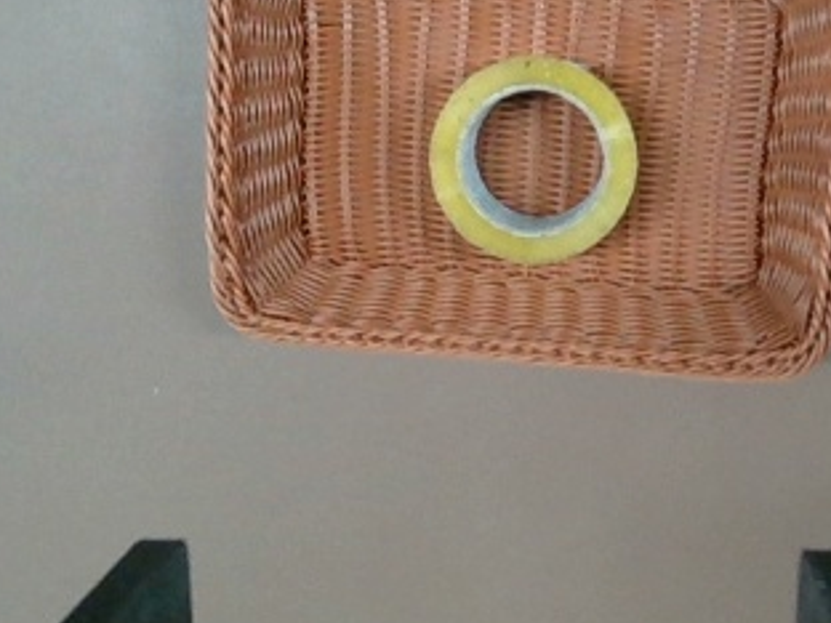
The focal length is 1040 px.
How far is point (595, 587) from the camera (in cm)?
64.3
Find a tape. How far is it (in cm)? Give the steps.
Location: (534, 161)
Endpoints: (487, 251), (580, 65)
Apparent size = √((580 - 487)² + (251 - 65)²) = 208 px
Real size ≈ 11.2 cm
Depth = focal length · real size / apparent size = 1040 · 11.2 / 208 = 56.0 cm
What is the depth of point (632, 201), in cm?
60.7
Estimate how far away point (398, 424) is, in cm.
63.4
